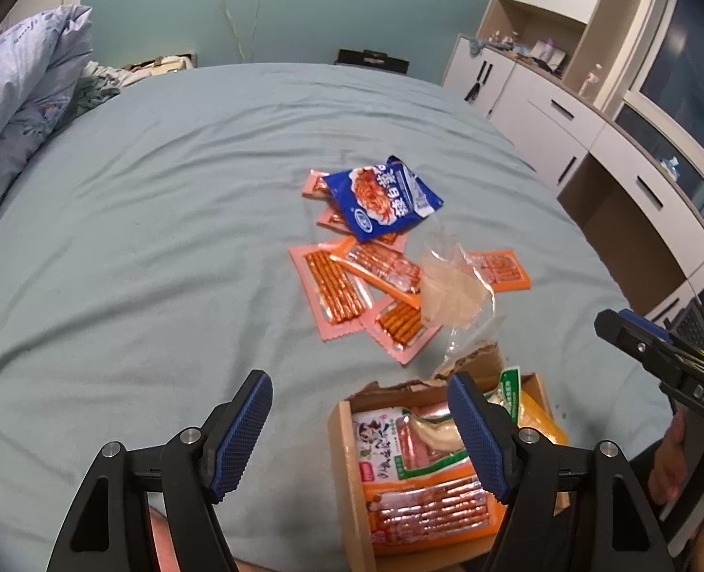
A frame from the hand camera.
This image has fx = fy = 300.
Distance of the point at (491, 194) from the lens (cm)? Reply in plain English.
Close to 48.6 centimeters.
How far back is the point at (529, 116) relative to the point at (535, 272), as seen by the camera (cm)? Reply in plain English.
68.2 centimeters more distance.
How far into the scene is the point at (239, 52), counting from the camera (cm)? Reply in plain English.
125.9 centimeters from the camera.
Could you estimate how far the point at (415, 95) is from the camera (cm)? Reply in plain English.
Depth: 74.6 centimeters.
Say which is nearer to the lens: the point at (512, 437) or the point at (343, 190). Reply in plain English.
The point at (512, 437) sits closer.
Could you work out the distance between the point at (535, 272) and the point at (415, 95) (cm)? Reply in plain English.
I'd say 65.6 centimeters.
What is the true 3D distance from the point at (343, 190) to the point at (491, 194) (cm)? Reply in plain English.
Roughly 29.8 centimeters.
